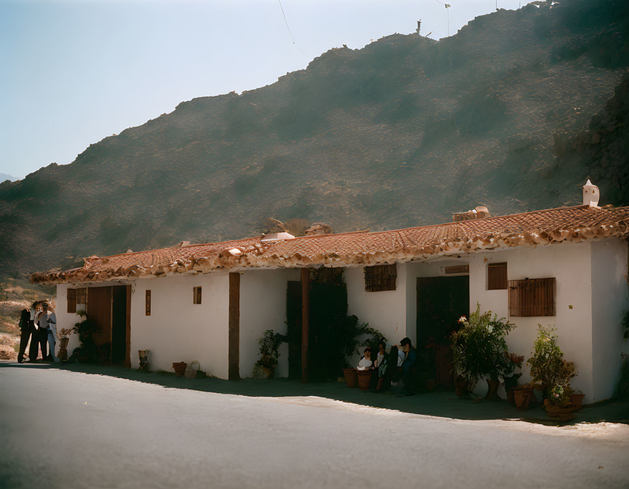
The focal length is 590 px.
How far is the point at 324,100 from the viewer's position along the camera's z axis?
6222 cm

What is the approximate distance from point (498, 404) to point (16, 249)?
153 feet

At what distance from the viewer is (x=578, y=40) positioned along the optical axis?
49719 millimetres

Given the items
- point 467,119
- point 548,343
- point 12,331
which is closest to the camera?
point 548,343

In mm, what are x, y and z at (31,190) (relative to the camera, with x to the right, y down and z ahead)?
(-26971, -5157, 56344)

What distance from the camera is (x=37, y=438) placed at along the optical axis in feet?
20.2

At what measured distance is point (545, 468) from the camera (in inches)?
226

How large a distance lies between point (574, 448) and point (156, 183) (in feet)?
174

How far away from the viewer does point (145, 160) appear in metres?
59.5

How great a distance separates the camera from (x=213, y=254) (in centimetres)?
1336

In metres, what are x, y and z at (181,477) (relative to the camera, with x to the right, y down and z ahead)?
(-1.14, 2.00, 5.09)

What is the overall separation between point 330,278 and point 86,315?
28.7ft

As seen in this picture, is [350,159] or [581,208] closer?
[581,208]

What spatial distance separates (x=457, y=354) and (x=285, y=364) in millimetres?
5118

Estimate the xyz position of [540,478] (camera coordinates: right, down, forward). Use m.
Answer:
(2.07, 2.15, 5.43)

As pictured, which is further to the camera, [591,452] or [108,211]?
[108,211]

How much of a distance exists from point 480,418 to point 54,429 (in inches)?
232

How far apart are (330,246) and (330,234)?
2808 mm

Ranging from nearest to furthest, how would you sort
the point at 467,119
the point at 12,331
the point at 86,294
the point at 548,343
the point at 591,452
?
the point at 591,452, the point at 548,343, the point at 86,294, the point at 12,331, the point at 467,119

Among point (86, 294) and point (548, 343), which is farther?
point (86, 294)

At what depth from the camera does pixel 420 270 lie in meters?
12.8

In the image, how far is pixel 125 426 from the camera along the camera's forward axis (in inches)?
279

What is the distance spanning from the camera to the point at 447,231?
13094mm
